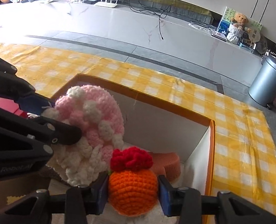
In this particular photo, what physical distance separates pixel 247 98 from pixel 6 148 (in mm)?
1645

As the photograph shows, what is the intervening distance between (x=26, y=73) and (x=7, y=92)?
1.225ft

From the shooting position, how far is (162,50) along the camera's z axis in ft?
5.270

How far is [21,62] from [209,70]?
1.481m

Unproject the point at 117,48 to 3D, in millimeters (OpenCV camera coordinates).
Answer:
(-172, -536, 1536)

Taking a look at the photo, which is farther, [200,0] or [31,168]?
[200,0]

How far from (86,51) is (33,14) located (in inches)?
35.27

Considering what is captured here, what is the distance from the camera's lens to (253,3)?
1.278 m

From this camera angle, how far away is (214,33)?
1.483m

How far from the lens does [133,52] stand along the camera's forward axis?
1.517m

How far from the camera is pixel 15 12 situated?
5.205 ft

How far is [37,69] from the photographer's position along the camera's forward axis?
17.90 inches

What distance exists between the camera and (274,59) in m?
1.228

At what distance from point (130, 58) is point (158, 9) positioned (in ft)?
2.133

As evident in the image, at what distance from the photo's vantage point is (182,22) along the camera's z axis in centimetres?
152.0

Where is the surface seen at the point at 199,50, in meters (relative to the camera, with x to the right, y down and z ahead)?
(0.523, -0.528, 1.518)

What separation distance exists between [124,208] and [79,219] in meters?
0.053

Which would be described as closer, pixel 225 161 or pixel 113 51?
pixel 225 161

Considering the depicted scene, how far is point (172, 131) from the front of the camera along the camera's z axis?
0.284 meters

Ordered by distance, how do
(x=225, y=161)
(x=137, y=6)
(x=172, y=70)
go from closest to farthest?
(x=225, y=161)
(x=172, y=70)
(x=137, y=6)

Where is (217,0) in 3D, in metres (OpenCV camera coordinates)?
(0.703, -1.012, 1.388)

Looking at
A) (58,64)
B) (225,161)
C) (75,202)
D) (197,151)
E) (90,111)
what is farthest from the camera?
(58,64)

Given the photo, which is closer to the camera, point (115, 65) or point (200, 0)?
point (115, 65)
